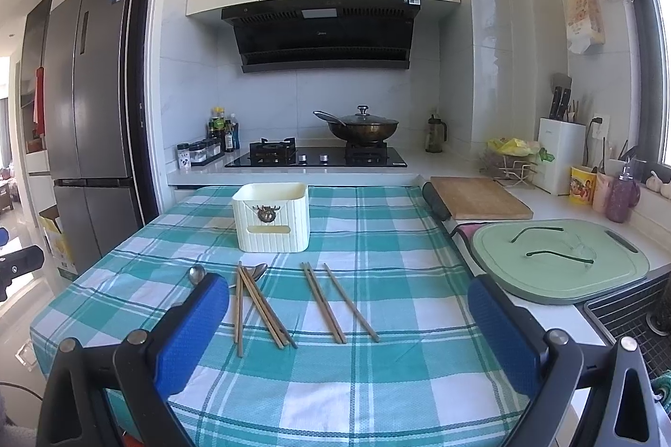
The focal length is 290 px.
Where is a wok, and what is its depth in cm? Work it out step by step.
Position in the image: (361, 127)
Edge pixels: (329, 129), (395, 120)
Span in pixels = √((395 - 329)² + (129 - 120)²) = 67 px
True span ≈ 29.6 cm
Depth = focal length × true span / span in pixels = 290 × 29.6 / 67 = 128.1 cm
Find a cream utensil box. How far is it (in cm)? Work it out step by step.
Position in the image: (271, 215)
Edge pixels: (234, 218), (309, 217)
Span in pixels = √((309 - 234)² + (218 - 217)²) = 75 px
True span ≈ 16.5 cm
Depth = focal length × true span / span in pixels = 290 × 16.5 / 75 = 63.8 cm
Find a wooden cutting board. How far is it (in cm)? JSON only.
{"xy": [468, 197], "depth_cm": 73.3}
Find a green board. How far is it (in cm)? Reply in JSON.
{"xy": [542, 261], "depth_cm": 41.1}
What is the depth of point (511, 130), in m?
1.056
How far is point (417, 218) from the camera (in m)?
0.803
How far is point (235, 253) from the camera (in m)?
0.622
